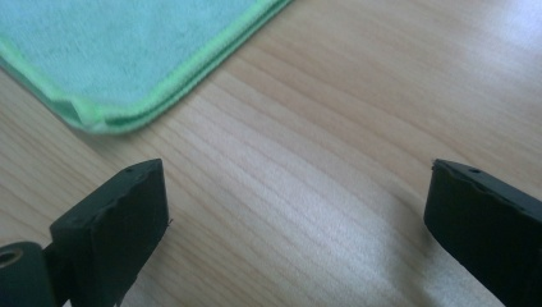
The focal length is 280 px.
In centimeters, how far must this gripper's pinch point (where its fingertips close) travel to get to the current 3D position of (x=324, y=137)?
2.0

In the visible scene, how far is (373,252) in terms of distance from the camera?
0.097 m

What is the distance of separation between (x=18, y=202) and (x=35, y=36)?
0.304 ft

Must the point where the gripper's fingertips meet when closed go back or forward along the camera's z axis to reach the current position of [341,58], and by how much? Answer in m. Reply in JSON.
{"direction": "forward", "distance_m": 0.024}

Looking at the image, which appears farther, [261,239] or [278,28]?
[278,28]

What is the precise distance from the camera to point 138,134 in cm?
12.0

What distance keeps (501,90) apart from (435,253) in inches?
3.36

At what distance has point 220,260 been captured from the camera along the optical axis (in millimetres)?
97

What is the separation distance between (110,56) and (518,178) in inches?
7.40

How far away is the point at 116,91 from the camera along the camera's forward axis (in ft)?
0.425

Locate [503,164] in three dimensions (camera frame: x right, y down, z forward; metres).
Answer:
(0.093, 0.004, 0.110)

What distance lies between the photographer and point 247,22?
14.3 centimetres

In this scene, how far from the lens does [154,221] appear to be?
0.078m

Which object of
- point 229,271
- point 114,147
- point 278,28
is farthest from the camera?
point 278,28

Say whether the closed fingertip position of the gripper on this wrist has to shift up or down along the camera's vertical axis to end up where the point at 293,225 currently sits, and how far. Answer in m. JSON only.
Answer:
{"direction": "down", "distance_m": 0.020}

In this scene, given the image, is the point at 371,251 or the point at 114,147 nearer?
the point at 371,251

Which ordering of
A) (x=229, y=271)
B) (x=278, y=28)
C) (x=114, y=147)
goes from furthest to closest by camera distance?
1. (x=278, y=28)
2. (x=114, y=147)
3. (x=229, y=271)

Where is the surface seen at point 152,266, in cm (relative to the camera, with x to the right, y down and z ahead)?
(-4.1, 3.9, 9.6)

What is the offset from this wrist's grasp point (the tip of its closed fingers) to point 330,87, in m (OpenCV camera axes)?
(0.019, -0.037, 0.016)

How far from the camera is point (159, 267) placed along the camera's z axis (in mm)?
96

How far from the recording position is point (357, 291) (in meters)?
0.091

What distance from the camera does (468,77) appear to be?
0.130 meters

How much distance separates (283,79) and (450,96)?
7.6 cm

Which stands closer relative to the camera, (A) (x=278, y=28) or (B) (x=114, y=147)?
(B) (x=114, y=147)

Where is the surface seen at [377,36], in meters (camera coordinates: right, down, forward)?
(0.055, -0.060, 0.143)

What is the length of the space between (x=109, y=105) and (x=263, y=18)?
0.289 ft
